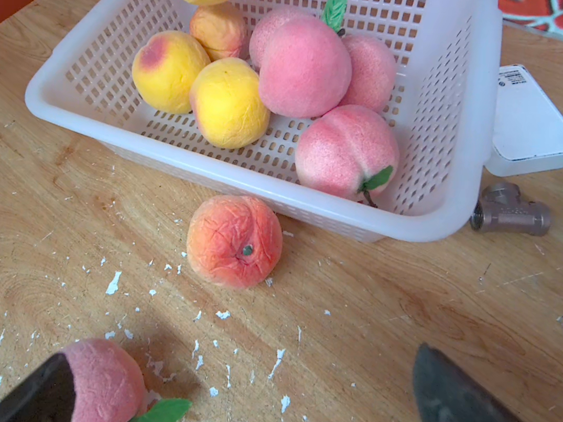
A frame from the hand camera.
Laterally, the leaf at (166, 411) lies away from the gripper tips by 0.052 meters to the left.
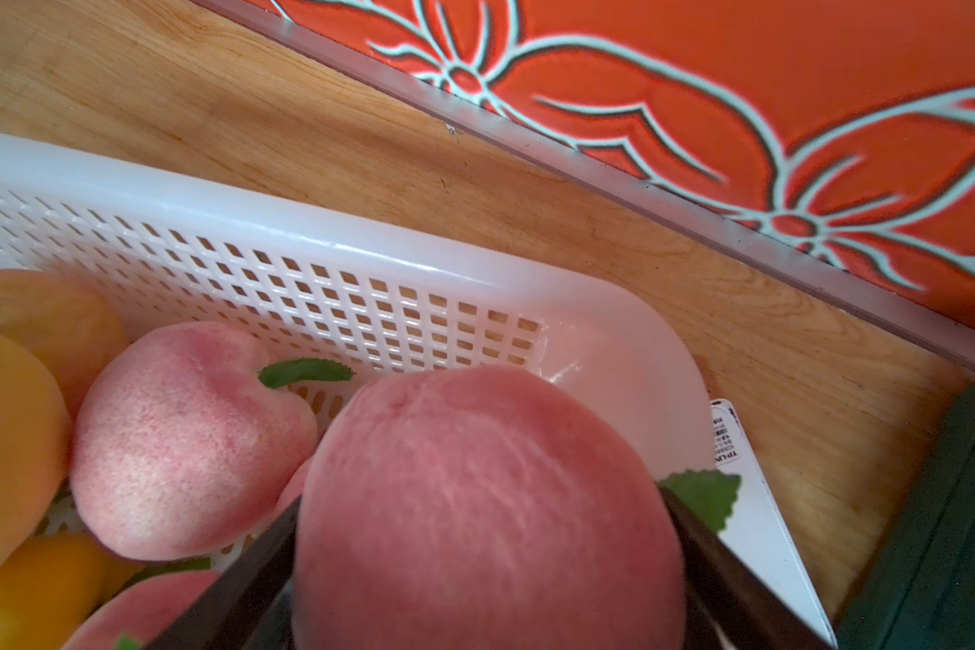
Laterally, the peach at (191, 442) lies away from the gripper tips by 0.097 meters to the left.
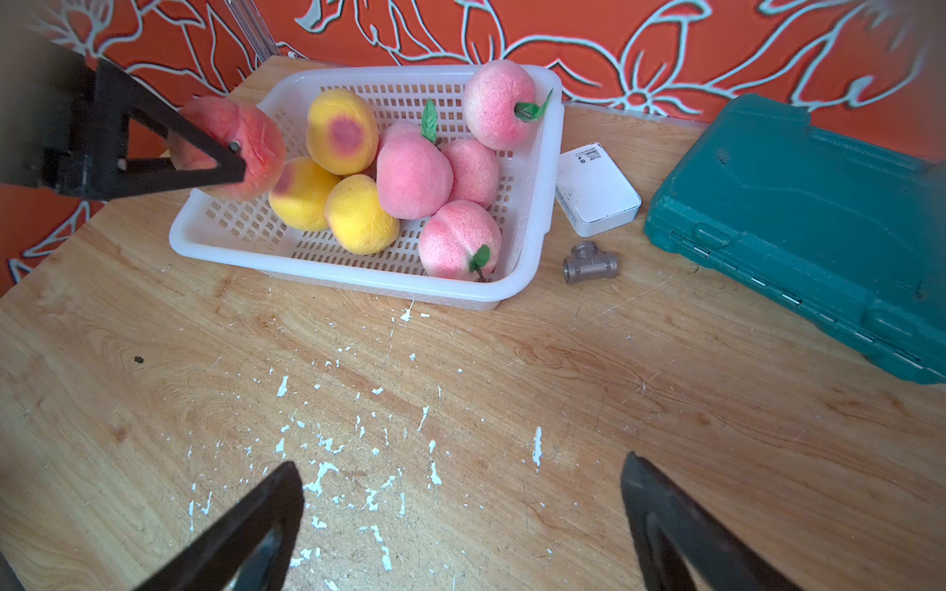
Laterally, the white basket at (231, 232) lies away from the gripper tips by 0.256 meters to the left.
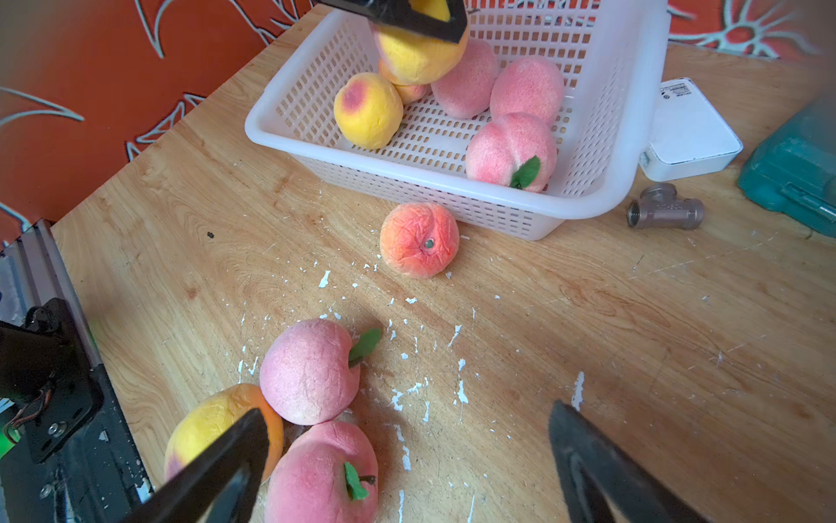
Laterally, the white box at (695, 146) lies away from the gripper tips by 0.266 meters to the right.
